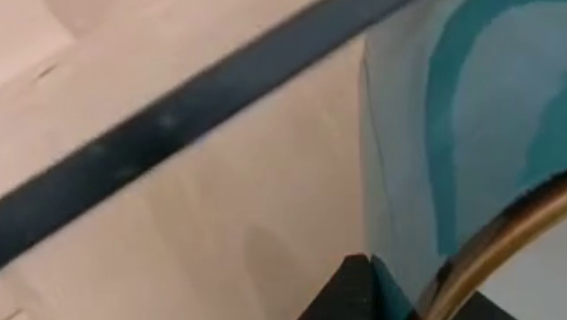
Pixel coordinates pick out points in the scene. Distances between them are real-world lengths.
[INFO] the point at (248, 206) to the point at (369, 11) dist: 146 millimeters.
[INFO] range the point at (143, 310) to the point at (350, 157): 114 millimeters.
[INFO] far object the point at (92, 120) vs the point at (369, 11): The point at (92, 120).
[INFO] the point at (92, 120) to the point at (190, 248) straight line: 83 millimeters.
[INFO] the point at (248, 206) depth (from camera): 258 millimeters.
